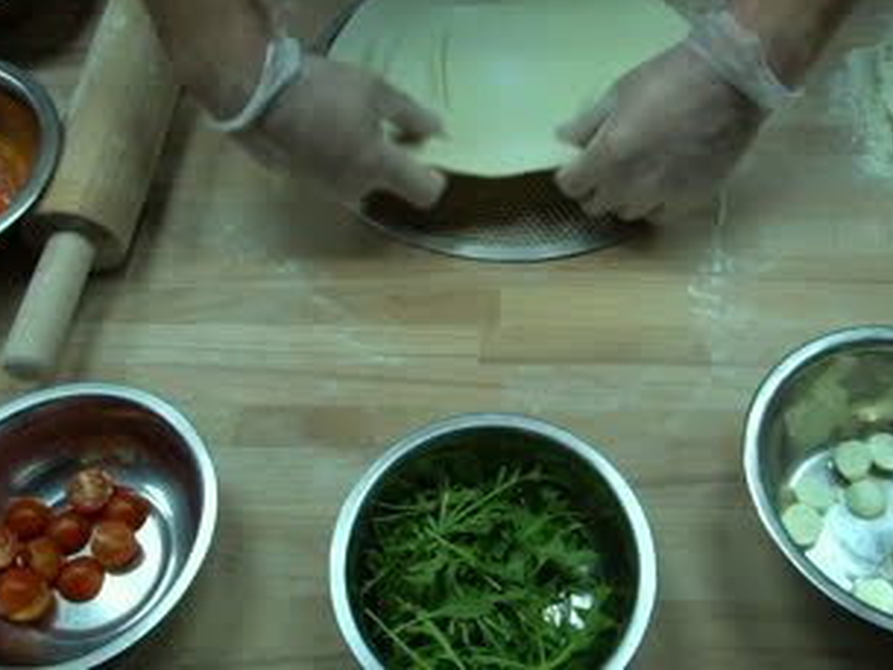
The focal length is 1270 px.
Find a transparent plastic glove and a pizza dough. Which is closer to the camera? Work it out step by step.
Transparent plastic glove: pixel (671, 127), depth ≈ 88.7 cm
Pizza dough: pixel (507, 54), depth ≈ 99.1 cm
Depths: 88.7 < 99.1
Closer to the camera: transparent plastic glove
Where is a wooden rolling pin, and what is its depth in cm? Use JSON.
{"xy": [95, 177], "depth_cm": 92.8}
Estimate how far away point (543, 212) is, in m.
0.981
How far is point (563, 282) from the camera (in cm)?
94.7
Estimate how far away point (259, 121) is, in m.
0.905
